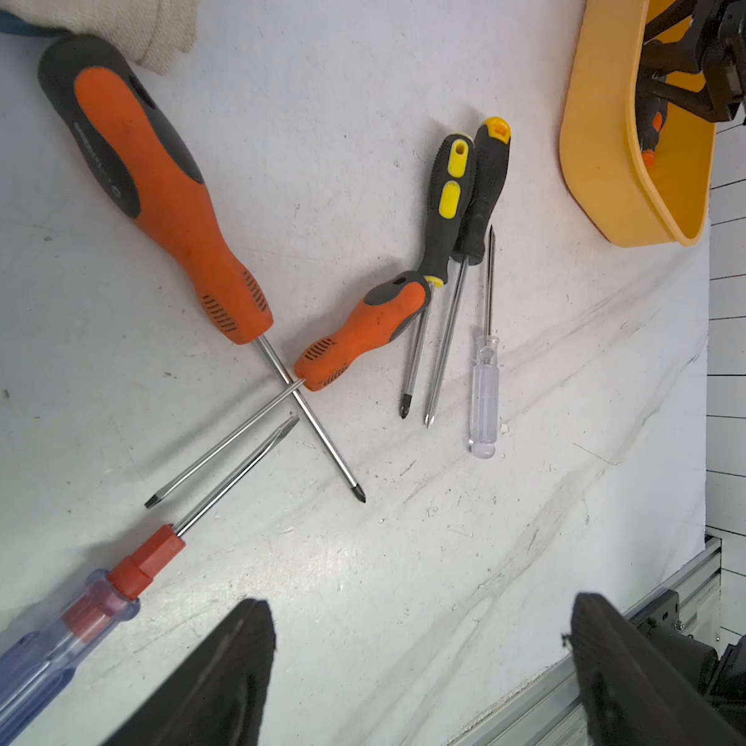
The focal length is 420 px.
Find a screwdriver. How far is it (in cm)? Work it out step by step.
Position in the image: (138, 159)
Opposite edges: (145, 232), (207, 189)
Apparent size = sqrt((207 - 145)**2 + (232 - 189)**2) = 75 px
Real size ~ 2.5 cm
Distance = focal length * real size / apparent size = 420 * 2.5 / 75 = 14.0 cm
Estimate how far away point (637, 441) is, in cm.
46.0
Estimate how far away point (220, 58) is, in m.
0.174
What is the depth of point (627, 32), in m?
0.301
